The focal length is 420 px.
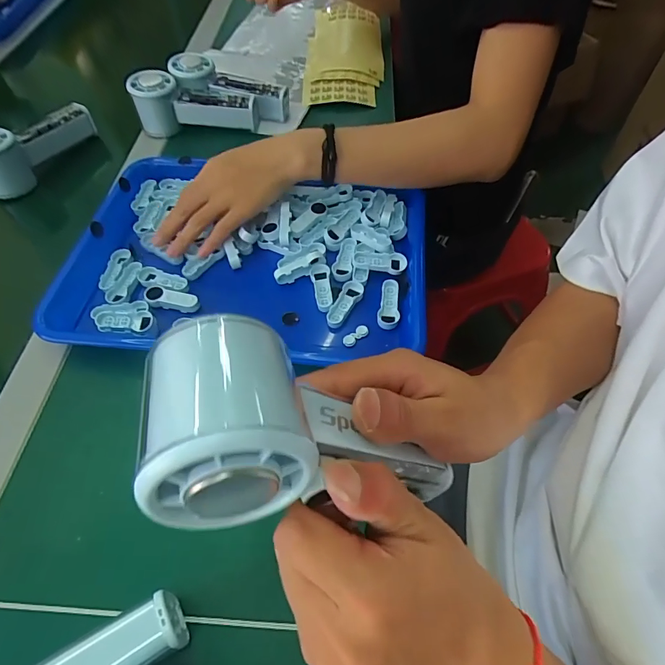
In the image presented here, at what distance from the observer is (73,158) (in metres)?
0.53

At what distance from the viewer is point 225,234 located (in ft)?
1.30

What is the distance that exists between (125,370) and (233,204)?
176 mm

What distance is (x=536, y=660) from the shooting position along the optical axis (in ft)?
0.57

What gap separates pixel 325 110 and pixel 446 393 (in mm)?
485

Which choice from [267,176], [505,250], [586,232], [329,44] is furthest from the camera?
[505,250]

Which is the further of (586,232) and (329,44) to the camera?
(329,44)

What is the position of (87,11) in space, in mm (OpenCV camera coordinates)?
(-666, -874, 1130)

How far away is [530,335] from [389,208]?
0.22 meters

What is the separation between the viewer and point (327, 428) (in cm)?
17.1

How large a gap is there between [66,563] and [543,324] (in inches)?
14.21

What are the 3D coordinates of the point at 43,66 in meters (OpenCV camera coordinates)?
(-0.630, -0.579, 0.906)

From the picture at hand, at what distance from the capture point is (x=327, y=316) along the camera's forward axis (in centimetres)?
36.8

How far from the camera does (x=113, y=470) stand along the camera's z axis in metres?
0.31

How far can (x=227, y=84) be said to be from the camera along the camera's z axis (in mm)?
516

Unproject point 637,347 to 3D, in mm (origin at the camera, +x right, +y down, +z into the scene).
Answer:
(164, 8, 224)

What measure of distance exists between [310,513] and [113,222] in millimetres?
383

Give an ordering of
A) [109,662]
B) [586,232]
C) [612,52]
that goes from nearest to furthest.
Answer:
[109,662] → [586,232] → [612,52]

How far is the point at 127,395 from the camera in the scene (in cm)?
33.7

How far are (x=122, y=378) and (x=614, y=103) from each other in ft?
6.71

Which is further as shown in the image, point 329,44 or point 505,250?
point 505,250

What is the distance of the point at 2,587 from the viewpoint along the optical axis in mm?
267

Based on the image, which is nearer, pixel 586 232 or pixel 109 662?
pixel 109 662
